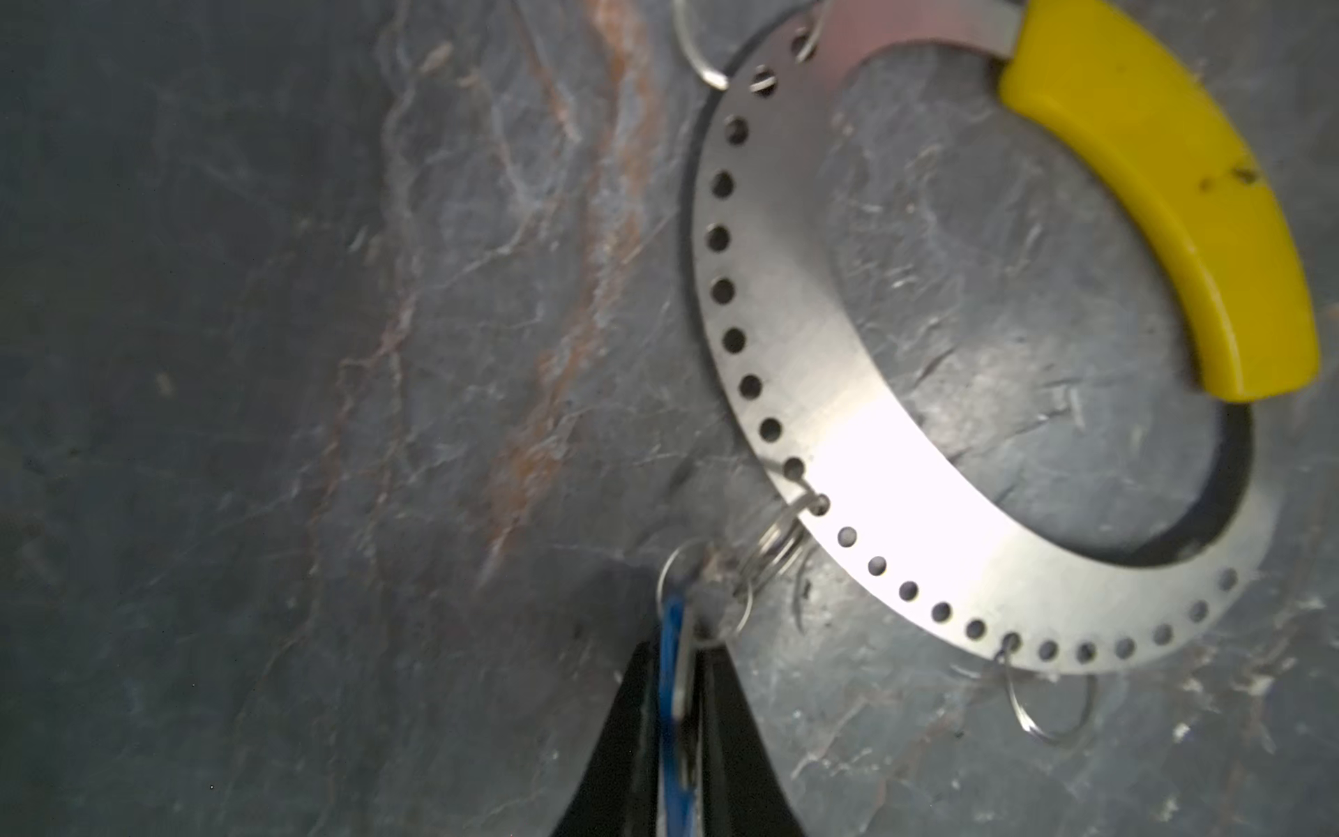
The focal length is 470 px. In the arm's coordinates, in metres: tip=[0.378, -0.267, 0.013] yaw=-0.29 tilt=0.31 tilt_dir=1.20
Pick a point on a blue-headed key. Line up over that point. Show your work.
Blue-headed key: at (671, 626)
Spot straight below the gripper: (674, 674)
Gap right in the image ≈ -0.001 m
Gap up in the image ≈ 0.010 m
Image right, in the arm's axes = (cos(yaw), sin(yaw)) = (cos(-0.29), sin(-0.29)) = (0.958, -0.286)
Image up, in the arm's axes = (-sin(yaw), cos(yaw)) = (0.286, 0.958)
Move = gap right · image right + gap up · image up = -0.001 · (0.958, -0.286) + 0.010 · (0.286, 0.958) = (0.002, 0.010) m
Goal = tip + move = (0.378, -0.267) + (0.002, 0.010) = (0.380, -0.257) m
Distance to move = √(0.002² + 0.010²) = 0.010 m
Lined up before the move (within 0.02 m)? 0.010 < 0.02, so yes
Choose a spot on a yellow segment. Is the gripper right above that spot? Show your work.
Yellow segment: at (1159, 189)
Spot straight below the gripper: (674, 674)
Gap right in the image ≈ 0.084 m
Gap up in the image ≈ 0.087 m
Image right, in the arm's axes = (cos(yaw), sin(yaw)) = (cos(-0.29), sin(-0.29)) = (0.958, -0.286)
Image up, in the arm's axes = (-sin(yaw), cos(yaw)) = (0.286, 0.958)
Move = gap right · image right + gap up · image up = 0.084 · (0.958, -0.286) + 0.087 · (0.286, 0.958) = (0.105, 0.059) m
Goal = tip + move = (0.378, -0.267) + (0.105, 0.059) = (0.483, -0.208) m
Distance to move = √(0.105² + 0.059²) = 0.120 m
Lined up (within 0.02 m)? 0.120 ≥ 0.02, so no
